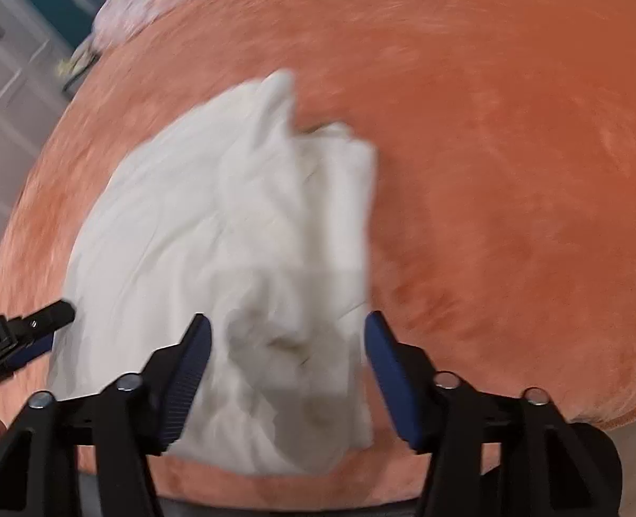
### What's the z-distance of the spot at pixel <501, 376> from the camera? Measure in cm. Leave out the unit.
16.0

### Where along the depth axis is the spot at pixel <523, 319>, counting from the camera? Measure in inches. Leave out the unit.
6.6

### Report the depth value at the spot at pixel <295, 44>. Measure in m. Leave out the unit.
0.400

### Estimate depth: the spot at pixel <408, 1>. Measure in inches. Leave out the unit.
14.4

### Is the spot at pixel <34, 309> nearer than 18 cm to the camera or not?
No

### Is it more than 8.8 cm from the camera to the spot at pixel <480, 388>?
Yes

